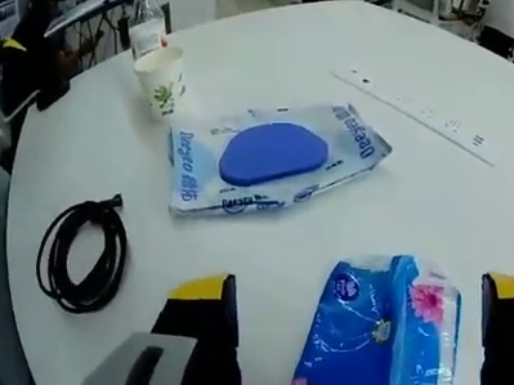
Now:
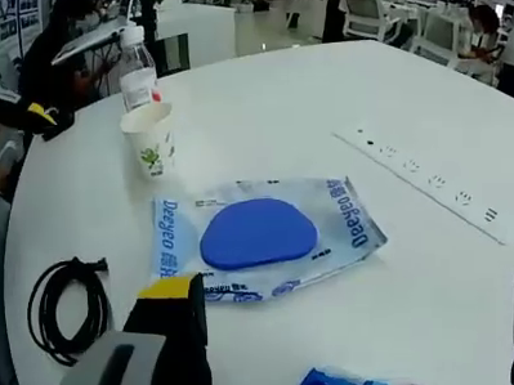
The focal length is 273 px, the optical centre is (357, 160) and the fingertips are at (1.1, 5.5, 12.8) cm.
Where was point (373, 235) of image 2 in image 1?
[379, 147]
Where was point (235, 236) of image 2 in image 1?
[252, 155]
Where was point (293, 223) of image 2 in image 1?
[304, 141]
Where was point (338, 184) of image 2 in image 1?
[342, 109]
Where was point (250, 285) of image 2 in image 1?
[271, 195]
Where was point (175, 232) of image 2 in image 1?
[193, 157]
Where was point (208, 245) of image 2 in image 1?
[226, 165]
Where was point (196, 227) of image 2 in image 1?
[213, 152]
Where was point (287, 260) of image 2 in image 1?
[303, 172]
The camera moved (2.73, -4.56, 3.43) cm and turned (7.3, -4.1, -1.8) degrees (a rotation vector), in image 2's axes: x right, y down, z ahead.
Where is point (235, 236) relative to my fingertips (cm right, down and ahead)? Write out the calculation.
In image 1: (252, 155)
Lens distortion: too large to triangulate
Depth by eye ≈ 22.5 cm
Right of the camera ≈ -11.2 cm
Down from the camera ≈ 6.9 cm
Offset = (right, down, depth) - fingertips = (-11.2, 6.9, 22.5) - (1.1, 5.5, 12.8) = (-12.3, 1.4, 9.7) cm
If I closed now, would that point be between the fingertips? no
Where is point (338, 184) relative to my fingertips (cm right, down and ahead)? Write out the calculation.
In image 1: (342, 109)
Lens distortion: small
Without the rotation = (342, 109) rotated by (-7.3, 4.1, 1.8) degrees = (363, 144)
Disparity in y = 144 - 184 = -40 px
Pixels from centre = 144 - 160 = -16 px
Depth = (focal length × move down - pixels from centre × move ahead) / disparity = (273 × (-4.56) - (-16) × 3.43) / (-40) = (-1244.88 - (-54.88)) / (-40) = -1190 / (-40) = 29.8 cm
Right of the camera = (x - centre x) × depth / focal length = (338 - 357) × 29.8 / 273 = -2.1 cm
Down from the camera = (y - centre y) × depth / focal length = (184 - 160) × 29.8 / 273 = 2.6 cm
Offset = (right, down, depth) - fingertips = (-2.1, 2.6, 29.8) - (1.1, 5.5, 12.8) = (-3.2, -2.9, 17.0) cm
If I closed now, would that point be between the fingertips? no
